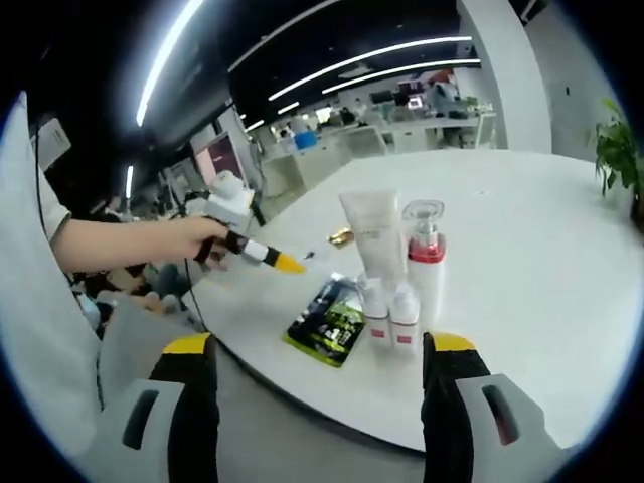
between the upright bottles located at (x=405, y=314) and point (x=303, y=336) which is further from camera Point (x=303, y=336)
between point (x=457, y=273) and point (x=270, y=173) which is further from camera Point (x=270, y=173)
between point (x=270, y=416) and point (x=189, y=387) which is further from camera Point (x=270, y=416)
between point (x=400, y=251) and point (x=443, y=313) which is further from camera Point (x=443, y=313)
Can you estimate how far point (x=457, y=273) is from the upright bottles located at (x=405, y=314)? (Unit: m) 0.187 m
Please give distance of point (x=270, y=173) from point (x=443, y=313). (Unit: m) 3.724 m
